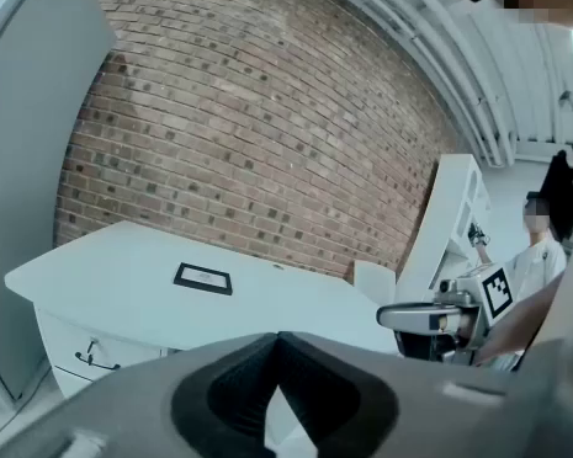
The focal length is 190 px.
Prompt: the point at 343,319 vs the point at 313,101, which is further away
Response: the point at 313,101

Prompt: Could you figure out which of the point at 126,333 and the point at 408,249 is farther away?
Response: the point at 408,249

Prompt: Which is closer to the camera if you compare the point at 417,235 and the point at 321,272?
Response: the point at 321,272

Prompt: In the actual world, the point at 321,272 is how far from the point at 385,299? Use cm.
Response: 52.9 centimetres

Prompt: please estimate depth for the point at 385,299
Use cm.
Response: 115.1 centimetres

Prompt: Measure the point at 408,249 to the point at 417,235, straight line. Use cm.
Response: 13.9 centimetres

